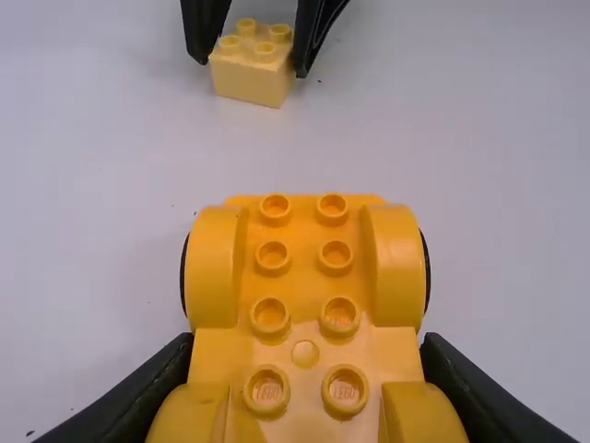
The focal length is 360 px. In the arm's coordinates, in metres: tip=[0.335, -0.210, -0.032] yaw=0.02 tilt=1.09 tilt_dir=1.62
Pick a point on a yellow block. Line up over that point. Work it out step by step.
Yellow block: pixel (253, 71)
Going straight down, the gripper lands at: (304, 355)
Error right in the image ≈ -0.021 m
Error up in the image ≈ 0.113 m
Image right, in the arm's axes = (cos(yaw), sin(yaw)) = (cos(0.02), sin(0.02)) = (1.000, 0.020)
Image up, in the arm's axes = (-sin(yaw), cos(yaw)) = (-0.020, 1.000)
Move = error right · image right + error up · image up = -0.021 · (1.000, 0.020) + 0.113 · (-0.020, 1.000) = (-0.023, 0.113) m
New position = tip + move = (0.335, -0.210) + (-0.023, 0.113) = (0.312, -0.097) m
Distance to move = √((-0.023)² + 0.113²) = 0.115 m
Lined up already (within 0.02 m)? 0.115 ≥ 0.02, so no
